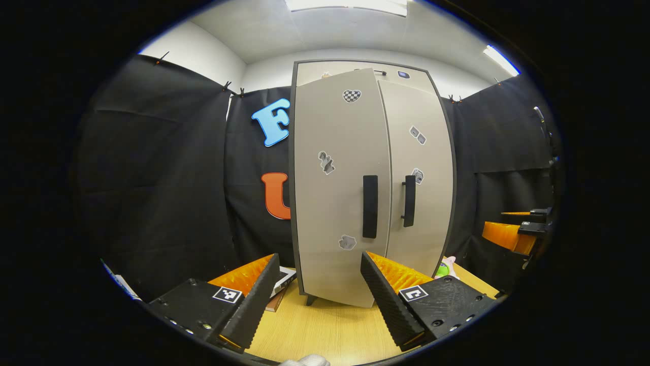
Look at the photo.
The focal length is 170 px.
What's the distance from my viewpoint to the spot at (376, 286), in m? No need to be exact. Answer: Depth: 0.10m.
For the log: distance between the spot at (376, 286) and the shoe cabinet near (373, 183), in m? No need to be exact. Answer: 0.24m
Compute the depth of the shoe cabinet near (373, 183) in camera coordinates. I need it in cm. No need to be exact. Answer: The camera is 31cm from the shoe cabinet near (373, 183).
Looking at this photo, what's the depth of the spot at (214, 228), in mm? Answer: About 735mm.
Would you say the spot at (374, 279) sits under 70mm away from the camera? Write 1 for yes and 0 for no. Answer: 0
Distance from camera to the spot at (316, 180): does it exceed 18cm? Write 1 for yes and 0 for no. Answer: 1
